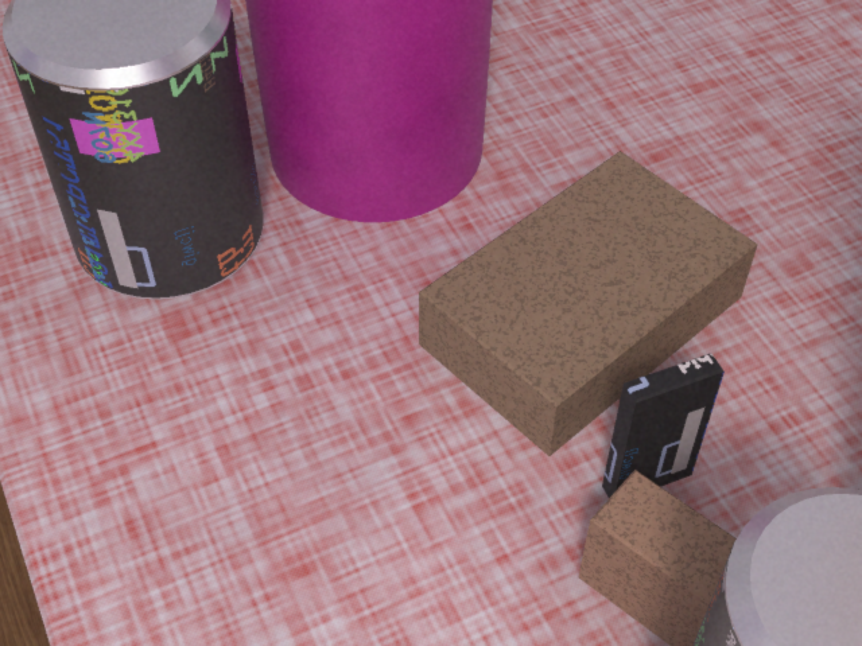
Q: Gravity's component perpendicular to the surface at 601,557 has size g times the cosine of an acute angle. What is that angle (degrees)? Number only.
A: 90
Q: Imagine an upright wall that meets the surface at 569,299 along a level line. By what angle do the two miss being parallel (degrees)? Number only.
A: 90
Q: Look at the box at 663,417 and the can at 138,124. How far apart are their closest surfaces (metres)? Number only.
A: 0.161
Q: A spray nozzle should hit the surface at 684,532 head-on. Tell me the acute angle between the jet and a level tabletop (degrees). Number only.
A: 90
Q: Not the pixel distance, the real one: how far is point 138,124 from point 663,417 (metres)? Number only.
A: 0.190
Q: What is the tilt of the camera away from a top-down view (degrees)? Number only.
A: 39
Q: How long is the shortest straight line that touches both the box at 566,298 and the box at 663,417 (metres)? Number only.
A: 0.020
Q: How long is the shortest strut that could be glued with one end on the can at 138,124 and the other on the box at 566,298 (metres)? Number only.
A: 0.076
